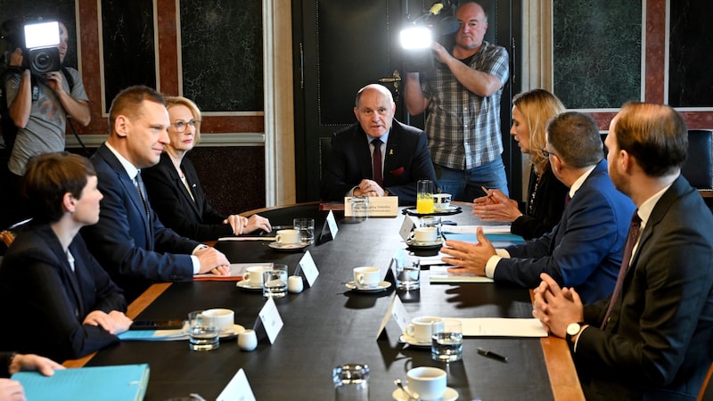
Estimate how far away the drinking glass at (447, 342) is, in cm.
199.6
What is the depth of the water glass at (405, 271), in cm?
269.1
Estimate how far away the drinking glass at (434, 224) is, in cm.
369.9
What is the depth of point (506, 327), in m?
2.271
